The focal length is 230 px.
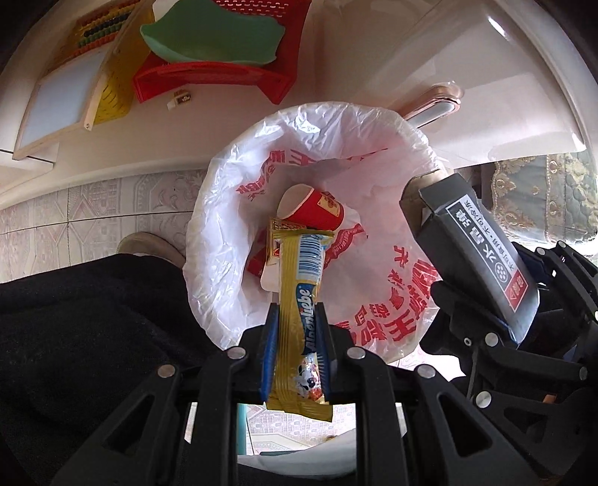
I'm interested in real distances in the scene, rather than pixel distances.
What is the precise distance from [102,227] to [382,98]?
1.698 feet

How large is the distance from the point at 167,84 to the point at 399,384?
1.253 feet

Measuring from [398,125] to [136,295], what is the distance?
28.3 cm

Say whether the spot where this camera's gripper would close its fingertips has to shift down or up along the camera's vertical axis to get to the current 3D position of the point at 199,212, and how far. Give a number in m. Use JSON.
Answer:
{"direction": "up", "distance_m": 0.063}

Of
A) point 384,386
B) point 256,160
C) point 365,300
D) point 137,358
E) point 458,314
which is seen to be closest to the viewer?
point 384,386

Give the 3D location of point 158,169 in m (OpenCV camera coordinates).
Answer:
(-0.210, -0.126, 0.289)

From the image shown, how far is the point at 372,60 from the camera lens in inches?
5.10

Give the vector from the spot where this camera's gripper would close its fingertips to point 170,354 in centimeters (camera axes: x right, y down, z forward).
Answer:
(-10.4, 5.1, 2.7)

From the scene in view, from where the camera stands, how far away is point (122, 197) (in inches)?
13.78

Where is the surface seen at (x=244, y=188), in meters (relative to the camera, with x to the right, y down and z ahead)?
(-0.053, -0.064, 0.225)

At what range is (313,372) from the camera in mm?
100

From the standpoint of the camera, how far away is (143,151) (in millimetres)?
263

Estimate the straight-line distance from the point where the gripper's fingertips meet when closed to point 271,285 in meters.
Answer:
0.18

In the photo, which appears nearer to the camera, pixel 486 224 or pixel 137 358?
pixel 486 224

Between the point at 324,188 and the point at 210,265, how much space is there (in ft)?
0.67

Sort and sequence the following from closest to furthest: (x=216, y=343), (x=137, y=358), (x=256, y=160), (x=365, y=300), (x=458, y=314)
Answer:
(x=458, y=314), (x=137, y=358), (x=216, y=343), (x=256, y=160), (x=365, y=300)

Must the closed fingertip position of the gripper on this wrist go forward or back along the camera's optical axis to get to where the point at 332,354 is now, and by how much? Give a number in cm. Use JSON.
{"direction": "back", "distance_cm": 4.9}

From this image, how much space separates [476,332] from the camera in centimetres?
7.8

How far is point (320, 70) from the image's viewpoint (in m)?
0.26

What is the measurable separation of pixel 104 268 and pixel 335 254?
0.33 m

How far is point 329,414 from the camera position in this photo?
9.1 cm

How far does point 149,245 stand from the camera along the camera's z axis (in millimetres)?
338

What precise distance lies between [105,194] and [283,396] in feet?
1.61

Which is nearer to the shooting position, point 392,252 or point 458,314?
point 458,314

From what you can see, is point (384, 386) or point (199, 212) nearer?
point (384, 386)

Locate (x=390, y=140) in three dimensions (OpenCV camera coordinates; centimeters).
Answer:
(8.8, -10.4, 18.4)

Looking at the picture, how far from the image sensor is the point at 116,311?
13.2 centimetres
